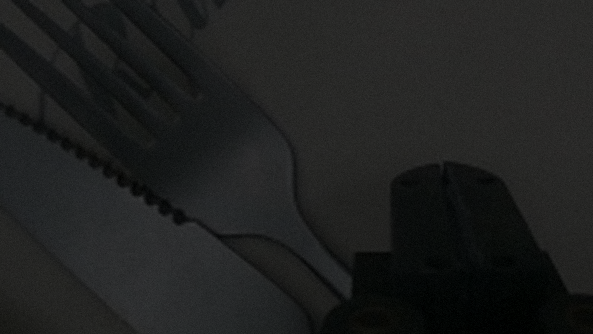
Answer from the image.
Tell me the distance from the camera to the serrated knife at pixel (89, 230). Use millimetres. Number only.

121

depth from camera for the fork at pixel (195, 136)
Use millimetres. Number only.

122

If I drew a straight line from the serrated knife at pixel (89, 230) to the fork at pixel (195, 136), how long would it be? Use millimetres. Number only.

25

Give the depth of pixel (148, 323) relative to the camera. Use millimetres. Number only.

116

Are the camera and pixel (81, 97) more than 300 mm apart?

no

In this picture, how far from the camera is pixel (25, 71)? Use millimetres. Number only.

129

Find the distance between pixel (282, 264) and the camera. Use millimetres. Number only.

116

